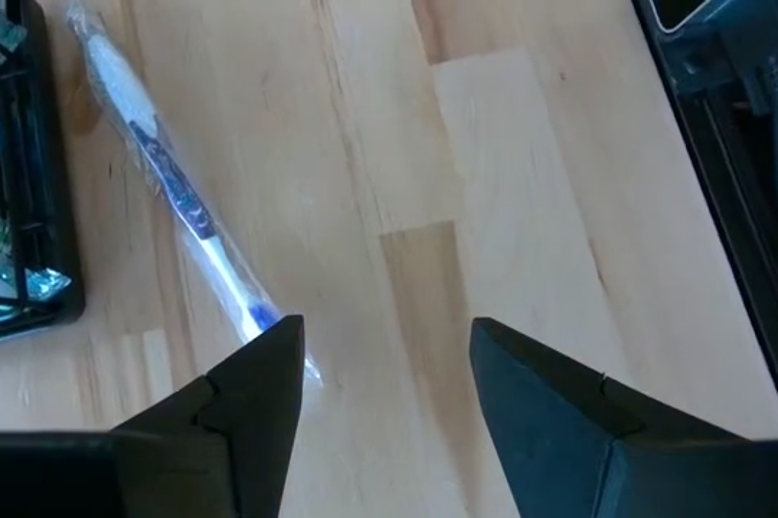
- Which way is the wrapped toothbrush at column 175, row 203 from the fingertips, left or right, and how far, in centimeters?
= left: 8.2
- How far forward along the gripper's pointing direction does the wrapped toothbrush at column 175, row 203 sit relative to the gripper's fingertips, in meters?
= 0.097
